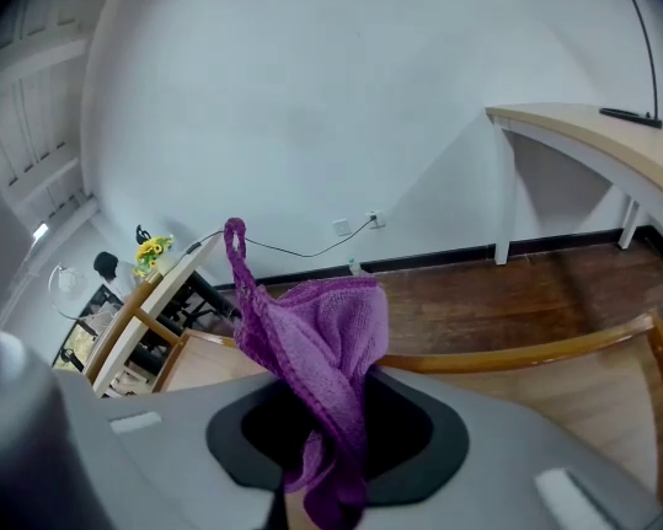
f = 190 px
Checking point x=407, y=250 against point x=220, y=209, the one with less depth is point x=407, y=250.
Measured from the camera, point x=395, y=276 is 1.023 meters away.
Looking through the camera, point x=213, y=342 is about 0.254 meters away.
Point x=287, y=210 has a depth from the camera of 1.016 meters.
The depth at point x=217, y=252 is 1.588 meters.
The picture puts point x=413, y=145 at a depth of 0.598 meters.
